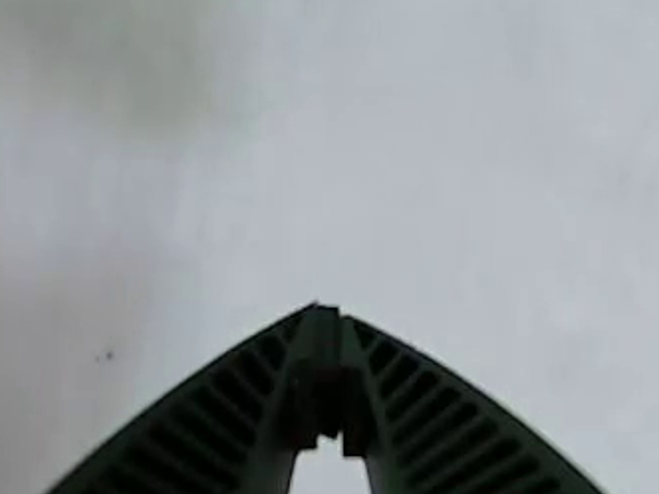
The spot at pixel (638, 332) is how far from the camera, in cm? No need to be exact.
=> Depth: 17 cm.
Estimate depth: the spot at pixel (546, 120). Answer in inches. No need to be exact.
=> Depth: 6 in.
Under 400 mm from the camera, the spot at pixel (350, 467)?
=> yep
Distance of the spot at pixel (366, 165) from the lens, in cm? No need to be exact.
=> I'd estimate 16 cm.
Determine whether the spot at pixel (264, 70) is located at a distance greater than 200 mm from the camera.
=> nope
